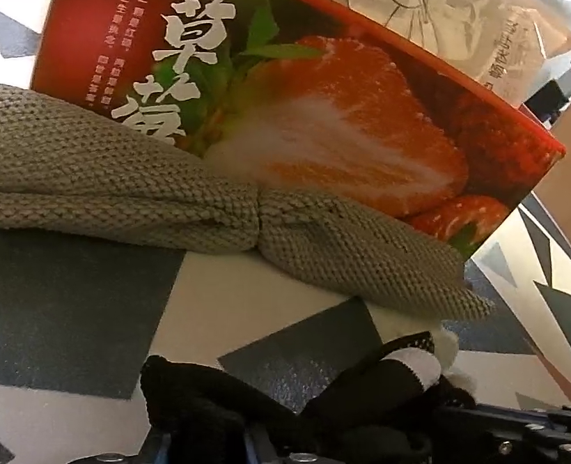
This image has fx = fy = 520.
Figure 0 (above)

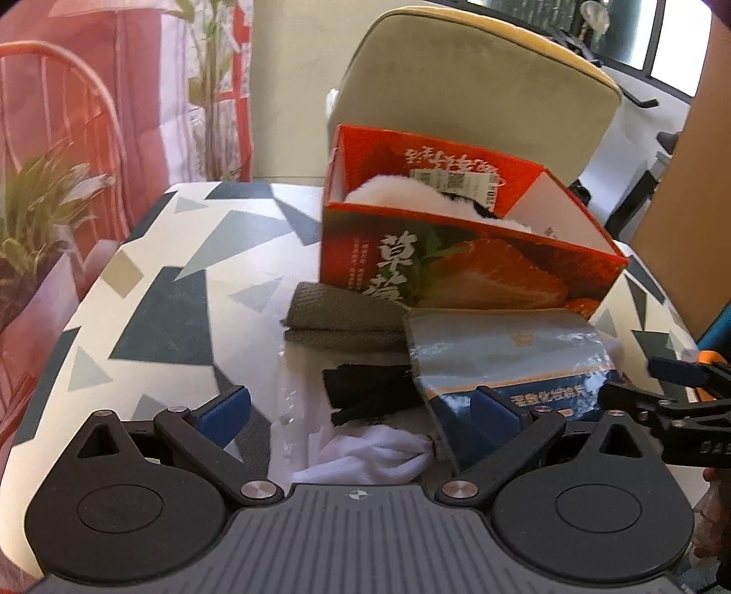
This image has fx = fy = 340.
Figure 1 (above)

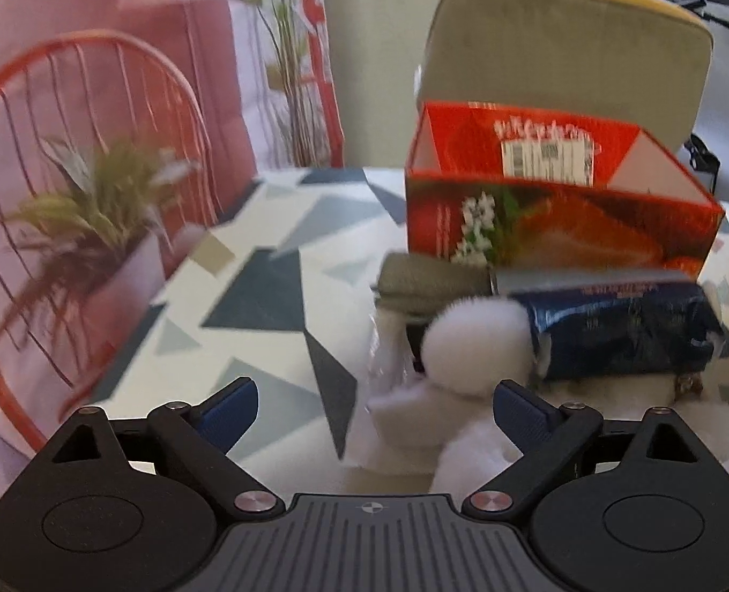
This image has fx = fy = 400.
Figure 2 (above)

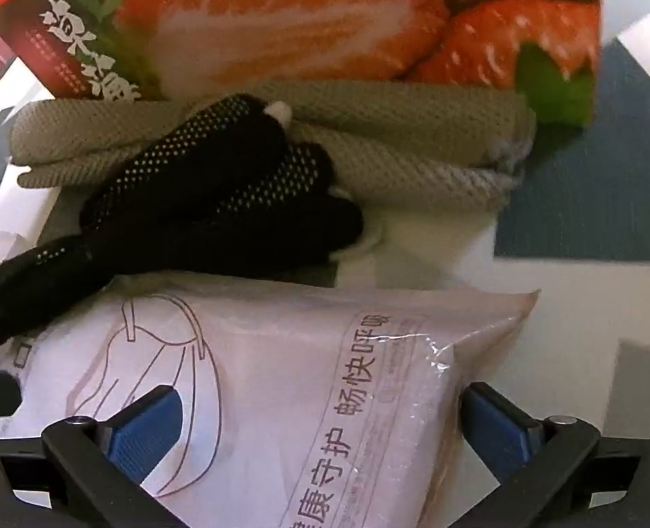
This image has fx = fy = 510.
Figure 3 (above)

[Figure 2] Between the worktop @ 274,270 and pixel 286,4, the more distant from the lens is pixel 286,4.
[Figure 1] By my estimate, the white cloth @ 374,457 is 8 in from the camera.
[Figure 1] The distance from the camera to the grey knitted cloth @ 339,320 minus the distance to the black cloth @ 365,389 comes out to 2 in.
